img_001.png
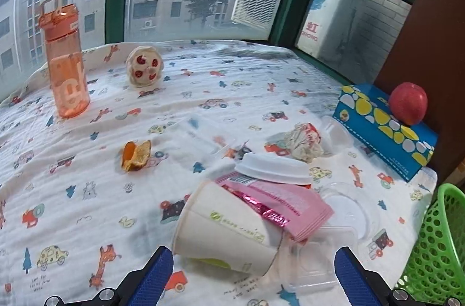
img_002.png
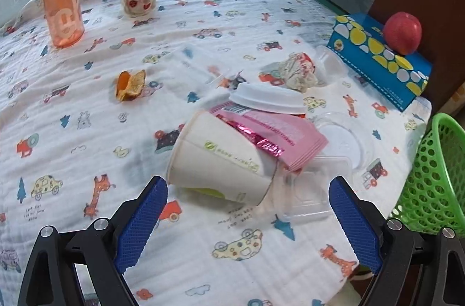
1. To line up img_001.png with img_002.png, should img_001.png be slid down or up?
Up
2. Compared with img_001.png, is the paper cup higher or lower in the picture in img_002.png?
Higher
